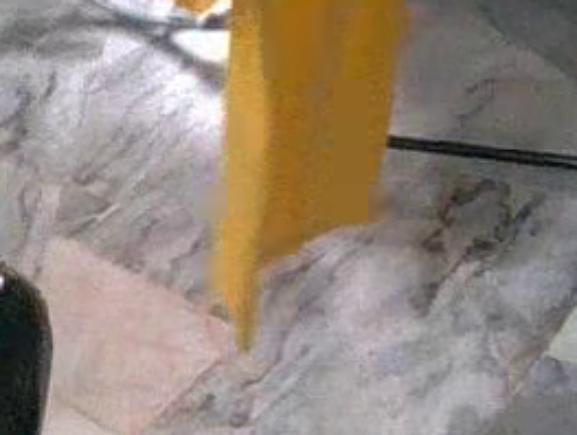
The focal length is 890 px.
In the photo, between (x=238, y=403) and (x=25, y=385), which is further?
(x=238, y=403)

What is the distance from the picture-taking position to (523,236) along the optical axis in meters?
1.196

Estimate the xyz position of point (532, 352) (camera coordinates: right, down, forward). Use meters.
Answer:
(0.285, 0.159, 1.033)

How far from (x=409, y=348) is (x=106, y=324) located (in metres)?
0.371

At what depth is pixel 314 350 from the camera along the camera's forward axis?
3.422 feet

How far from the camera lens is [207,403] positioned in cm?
98.5

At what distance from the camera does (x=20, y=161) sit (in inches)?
53.46

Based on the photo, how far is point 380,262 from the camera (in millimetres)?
1160

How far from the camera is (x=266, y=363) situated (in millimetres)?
1030

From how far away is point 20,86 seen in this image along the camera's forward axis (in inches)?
60.11

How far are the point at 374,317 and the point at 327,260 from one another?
119 millimetres

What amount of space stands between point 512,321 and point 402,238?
0.197m

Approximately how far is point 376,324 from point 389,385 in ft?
0.323

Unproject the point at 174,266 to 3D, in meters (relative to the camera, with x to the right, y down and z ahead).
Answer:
(-0.150, 0.067, 1.166)

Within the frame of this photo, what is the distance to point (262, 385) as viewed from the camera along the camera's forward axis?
1.003 m

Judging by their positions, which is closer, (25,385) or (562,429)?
(25,385)

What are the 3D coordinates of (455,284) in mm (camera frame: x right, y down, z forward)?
(212, 87, 1127)

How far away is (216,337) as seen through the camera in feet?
3.496

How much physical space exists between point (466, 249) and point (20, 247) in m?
0.600

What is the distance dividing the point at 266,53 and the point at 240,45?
0.071 ft
